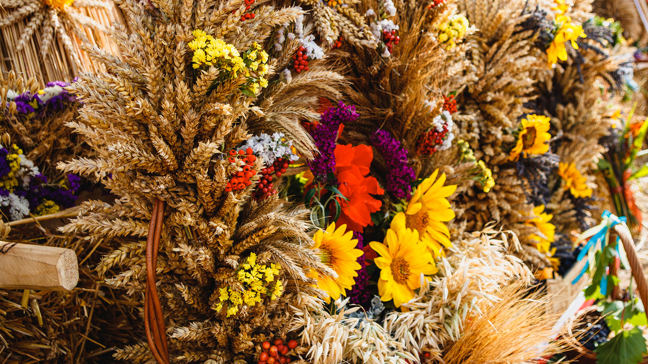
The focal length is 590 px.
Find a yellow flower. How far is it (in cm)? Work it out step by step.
Location: (402, 262)
Endpoints: (398, 306), (403, 213)
Size in the image = √((403 - 398)² + (306 - 213)²) = 93 px
Actual size ≈ 14.9 cm
Depth = focal length × actual size / size in the image = 590 × 14.9 / 93 = 94.5 cm
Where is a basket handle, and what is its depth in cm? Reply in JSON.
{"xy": [643, 293], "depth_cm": 112.7}
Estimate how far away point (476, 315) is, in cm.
91.6
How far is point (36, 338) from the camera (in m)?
0.840
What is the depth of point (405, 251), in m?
0.953
